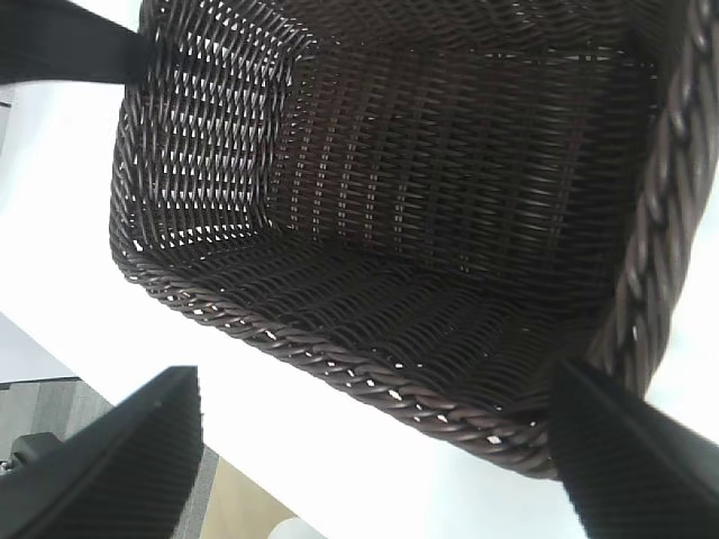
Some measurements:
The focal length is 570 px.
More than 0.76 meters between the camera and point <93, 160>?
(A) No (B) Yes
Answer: A
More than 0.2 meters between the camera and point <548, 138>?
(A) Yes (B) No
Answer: A
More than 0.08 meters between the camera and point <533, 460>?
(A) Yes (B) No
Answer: A
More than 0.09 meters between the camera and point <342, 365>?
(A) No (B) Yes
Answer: B
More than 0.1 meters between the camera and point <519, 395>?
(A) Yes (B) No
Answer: A
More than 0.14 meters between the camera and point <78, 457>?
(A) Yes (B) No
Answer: B
